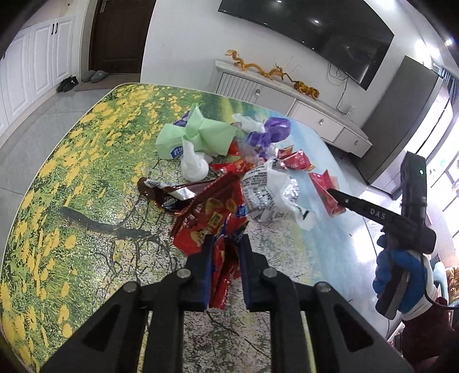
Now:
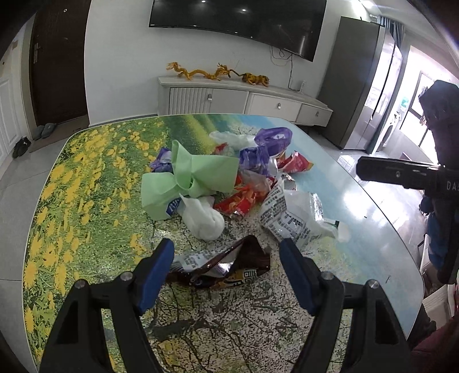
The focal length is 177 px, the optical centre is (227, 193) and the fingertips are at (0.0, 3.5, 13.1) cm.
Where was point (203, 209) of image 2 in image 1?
[194, 154]
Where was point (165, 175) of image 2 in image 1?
[180, 128]
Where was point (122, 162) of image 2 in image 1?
[155, 114]
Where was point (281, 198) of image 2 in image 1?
[263, 172]
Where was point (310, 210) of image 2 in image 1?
[281, 187]
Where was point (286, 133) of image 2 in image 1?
[288, 124]
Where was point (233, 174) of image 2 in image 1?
[228, 139]
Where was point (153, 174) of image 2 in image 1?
[172, 125]
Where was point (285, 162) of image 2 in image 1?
[288, 155]
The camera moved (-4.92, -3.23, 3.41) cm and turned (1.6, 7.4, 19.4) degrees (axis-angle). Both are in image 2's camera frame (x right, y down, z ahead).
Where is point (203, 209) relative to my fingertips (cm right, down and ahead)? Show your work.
Same point in image 1: (194, 154)
Lens distortion: small
With the camera's turn undone = (194, 154) rotated by (-1.6, -7.4, -19.4) degrees = (159, 175)
Disparity in x = 159 - 203 = -44 px
Pixels from centre = 159 - 227 = -68 px
Depth = (focal length * move right - pixels from centre * move ahead) / disparity = (177 * (-4.92) - (-68) * 3.41) / (-44) = (-870.84 - (-231.88)) / (-44) = -638.96 / (-44) = 14.5 cm
Right of the camera = (x - centre x) * depth / focal length = (203 - 227) * 14.5 / 177 = -2.0 cm
Down from the camera = (y - centre y) * depth / focal length = (209 - 193) * 14.5 / 177 = 1.3 cm
From the fingertips = (right, down, depth) - fingertips = (-2.0, 1.3, 14.5) - (0.0, 3.5, 13.1) = (-2.0, -2.2, 1.4) cm
Is that point where the fingertips would close? no
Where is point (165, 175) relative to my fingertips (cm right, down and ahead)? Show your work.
Same point in image 1: (180, 128)
Lens distortion: too large to triangulate
Estimated depth ≈ 17.5 cm
Right of the camera ≈ -6.4 cm
Down from the camera ≈ -1.9 cm
From the fingertips = (right, down, depth) - fingertips = (-6.4, -1.9, 17.5) - (0.0, 3.5, 13.1) = (-6.4, -5.4, 4.4) cm
Is that point where the fingertips would close? no
